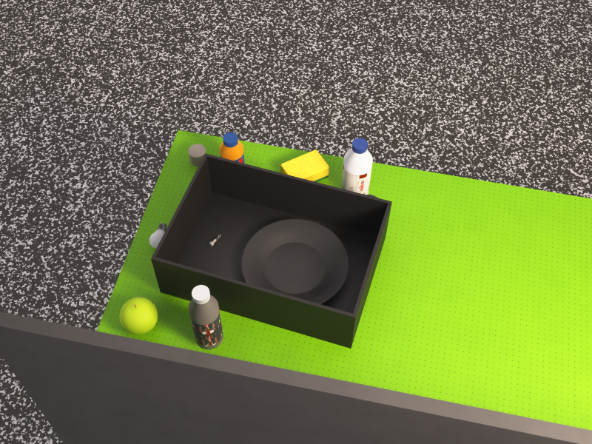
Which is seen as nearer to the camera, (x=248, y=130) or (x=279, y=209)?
(x=279, y=209)

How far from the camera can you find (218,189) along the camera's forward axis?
1583 mm

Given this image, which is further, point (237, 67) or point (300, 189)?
point (237, 67)

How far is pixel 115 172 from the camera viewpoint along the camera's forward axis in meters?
2.477

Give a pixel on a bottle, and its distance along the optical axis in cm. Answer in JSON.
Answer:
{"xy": [205, 318], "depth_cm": 130.0}

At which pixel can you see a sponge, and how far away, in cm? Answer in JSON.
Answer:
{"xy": [307, 166], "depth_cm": 160.0}

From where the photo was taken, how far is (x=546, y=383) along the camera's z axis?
135.9cm

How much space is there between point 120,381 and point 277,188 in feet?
1.884

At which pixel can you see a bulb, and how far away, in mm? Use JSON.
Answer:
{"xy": [157, 235], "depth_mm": 1498}

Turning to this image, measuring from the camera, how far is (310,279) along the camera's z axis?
1473mm

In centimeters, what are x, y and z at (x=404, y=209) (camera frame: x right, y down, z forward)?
(22.5, -2.5, 157.9)

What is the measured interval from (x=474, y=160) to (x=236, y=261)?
1267 mm

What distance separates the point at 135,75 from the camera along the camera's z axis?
107.74 inches

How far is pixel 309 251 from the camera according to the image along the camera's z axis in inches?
59.48

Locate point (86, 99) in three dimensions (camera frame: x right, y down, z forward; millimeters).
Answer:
(-732, -429, 2666)

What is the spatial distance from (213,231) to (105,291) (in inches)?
31.66

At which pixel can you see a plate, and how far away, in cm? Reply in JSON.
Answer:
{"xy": [296, 260], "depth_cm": 149.9}

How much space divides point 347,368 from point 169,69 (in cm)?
169.6

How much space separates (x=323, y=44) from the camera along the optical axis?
2.836 m

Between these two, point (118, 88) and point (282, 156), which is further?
point (118, 88)

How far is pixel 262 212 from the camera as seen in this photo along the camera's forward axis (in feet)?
5.152
